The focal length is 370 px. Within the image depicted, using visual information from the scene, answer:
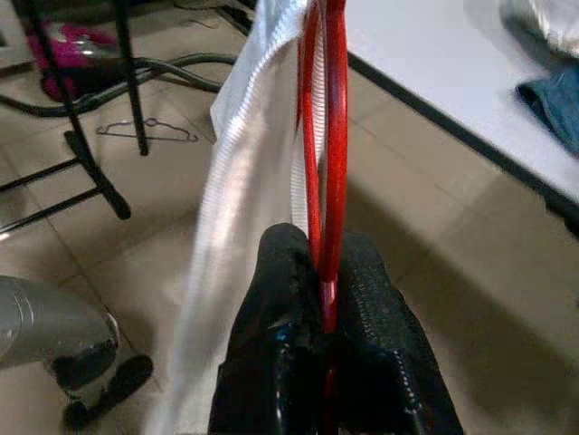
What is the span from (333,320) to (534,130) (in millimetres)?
369

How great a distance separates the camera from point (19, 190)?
101.8 cm

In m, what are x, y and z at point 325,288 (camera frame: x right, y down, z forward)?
(0.007, 0.014, 0.067)

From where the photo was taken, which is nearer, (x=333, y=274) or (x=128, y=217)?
(x=333, y=274)

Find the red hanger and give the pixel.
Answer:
[324,135]

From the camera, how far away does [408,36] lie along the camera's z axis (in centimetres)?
40.3

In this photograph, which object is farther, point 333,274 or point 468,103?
point 468,103

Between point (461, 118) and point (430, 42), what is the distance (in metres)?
0.124

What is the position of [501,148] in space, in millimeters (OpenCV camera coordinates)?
(188, -57, 321)

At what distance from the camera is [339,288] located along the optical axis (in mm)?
67

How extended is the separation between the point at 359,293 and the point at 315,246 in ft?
0.052

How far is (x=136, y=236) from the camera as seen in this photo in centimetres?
98.6

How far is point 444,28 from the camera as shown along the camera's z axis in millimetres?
429

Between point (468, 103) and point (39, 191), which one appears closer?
point (468, 103)

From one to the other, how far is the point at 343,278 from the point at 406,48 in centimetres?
38.7

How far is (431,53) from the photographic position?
0.389m

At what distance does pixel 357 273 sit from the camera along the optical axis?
0.067m

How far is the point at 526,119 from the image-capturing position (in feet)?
1.146
